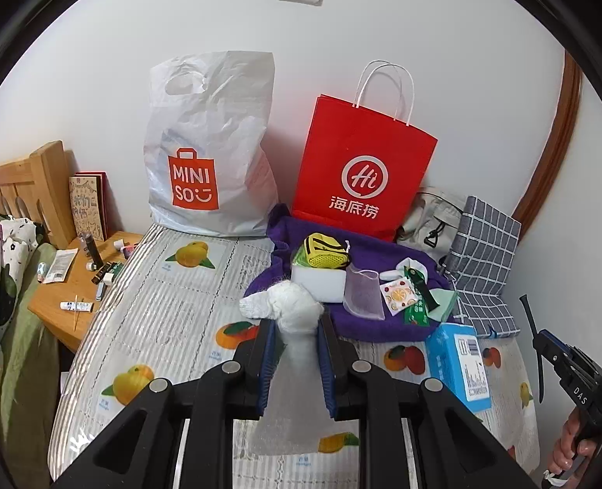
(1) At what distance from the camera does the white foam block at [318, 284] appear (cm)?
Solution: About 34.5 cm from the camera.
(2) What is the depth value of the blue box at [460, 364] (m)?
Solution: The blue box at [460, 364] sits about 0.262 m away.
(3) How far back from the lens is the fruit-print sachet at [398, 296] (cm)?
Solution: That's 39.4 cm.
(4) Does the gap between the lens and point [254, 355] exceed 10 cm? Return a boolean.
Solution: False
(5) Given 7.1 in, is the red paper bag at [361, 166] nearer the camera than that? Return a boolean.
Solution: False
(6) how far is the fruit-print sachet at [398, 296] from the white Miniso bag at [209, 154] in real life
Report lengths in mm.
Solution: 381 mm or so.
